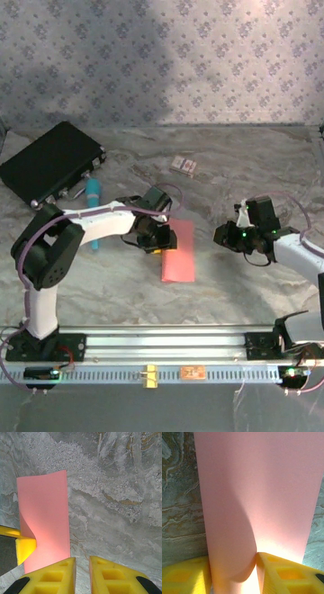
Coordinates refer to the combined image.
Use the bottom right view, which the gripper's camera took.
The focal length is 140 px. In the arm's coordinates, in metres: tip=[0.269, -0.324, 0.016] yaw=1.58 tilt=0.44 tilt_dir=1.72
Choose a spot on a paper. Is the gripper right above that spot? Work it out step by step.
Paper: pixel (258, 484)
Going straight down, the gripper lands at: (232, 560)
Gap right in the picture ≈ 0.014 m
Gap up in the picture ≈ 0.049 m
Picture right, in the arm's axes = (cos(yaw), sin(yaw)) = (cos(1.58), sin(1.58)) = (-0.009, 1.000)
Picture up, in the arm's axes = (-sin(yaw), cos(yaw)) = (-1.000, -0.009)
Move = gap right × picture right + gap up × picture up = 0.014 × (-0.009, 1.000) + 0.049 × (-1.000, -0.009) = (-0.049, 0.014) m
Target = tip + move = (0.269, -0.324) + (-0.049, 0.014) = (0.220, -0.310) m
Length of the move = √((-0.049)² + 0.014²) = 0.051 m
Lined up (within 0.02 m)? 0.051 ≥ 0.02, so no
